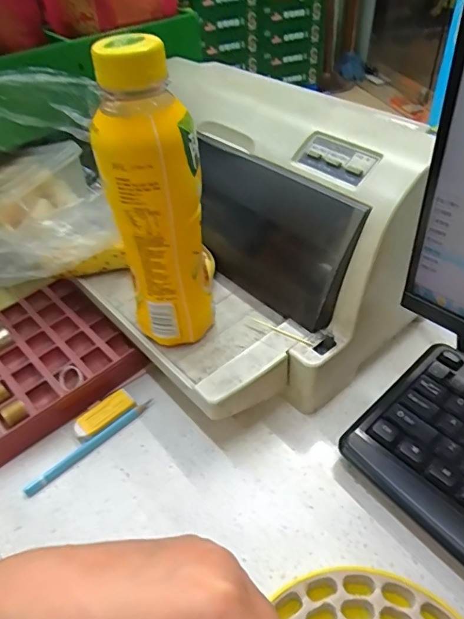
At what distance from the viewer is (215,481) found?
352 mm

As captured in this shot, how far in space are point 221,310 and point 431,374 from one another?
17.8 centimetres

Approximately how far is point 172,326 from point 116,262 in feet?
0.425

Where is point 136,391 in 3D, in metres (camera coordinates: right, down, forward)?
(-0.084, 0.072, 0.412)

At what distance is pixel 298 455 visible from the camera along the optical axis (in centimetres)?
36.5

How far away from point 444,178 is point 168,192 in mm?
169

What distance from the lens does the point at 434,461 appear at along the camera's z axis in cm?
32.4

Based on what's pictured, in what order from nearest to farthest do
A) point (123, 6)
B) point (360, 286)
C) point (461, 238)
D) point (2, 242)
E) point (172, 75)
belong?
point (461, 238)
point (360, 286)
point (2, 242)
point (172, 75)
point (123, 6)

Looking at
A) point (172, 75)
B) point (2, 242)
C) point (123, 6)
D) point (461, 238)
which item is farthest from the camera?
point (123, 6)

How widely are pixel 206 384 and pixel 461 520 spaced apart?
0.192 m

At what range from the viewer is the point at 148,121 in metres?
0.276

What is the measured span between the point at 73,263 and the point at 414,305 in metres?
0.287

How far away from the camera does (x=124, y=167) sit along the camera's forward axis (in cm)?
28.3

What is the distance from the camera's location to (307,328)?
37.9cm

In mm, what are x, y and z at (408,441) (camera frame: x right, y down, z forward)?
(126, 94, 336)

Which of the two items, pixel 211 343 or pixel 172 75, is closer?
pixel 211 343

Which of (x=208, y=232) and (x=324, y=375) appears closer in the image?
(x=324, y=375)

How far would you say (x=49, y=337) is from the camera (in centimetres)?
43.2

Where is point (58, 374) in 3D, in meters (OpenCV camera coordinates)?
(-0.147, 0.055, 0.399)

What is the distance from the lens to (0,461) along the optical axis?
1.209 feet

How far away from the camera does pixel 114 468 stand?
362mm

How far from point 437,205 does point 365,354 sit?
5.74 inches

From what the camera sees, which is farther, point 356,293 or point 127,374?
point 127,374
